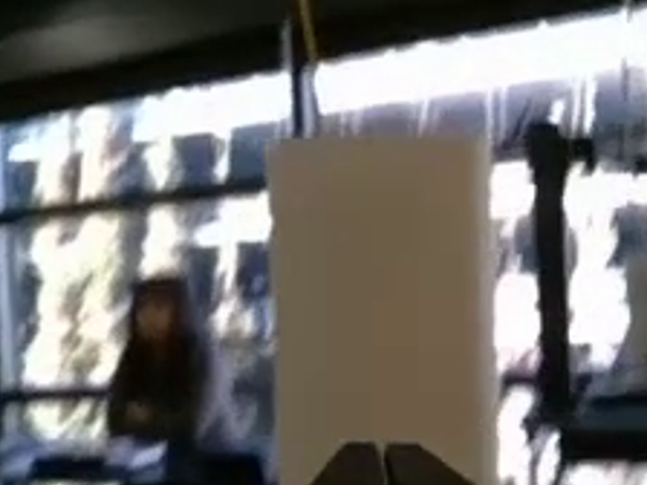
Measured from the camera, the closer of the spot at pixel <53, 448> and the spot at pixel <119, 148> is the spot at pixel <53, 448>.
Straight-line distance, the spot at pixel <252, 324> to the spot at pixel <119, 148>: 0.96 m.
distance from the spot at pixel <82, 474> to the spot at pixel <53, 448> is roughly 0.22 m
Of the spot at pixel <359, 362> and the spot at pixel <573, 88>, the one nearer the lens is the spot at pixel <359, 362>.
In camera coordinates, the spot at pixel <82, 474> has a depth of 2.25 m.
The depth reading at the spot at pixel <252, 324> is 3.79 m.
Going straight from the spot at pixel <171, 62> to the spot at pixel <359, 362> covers 3.43 m.
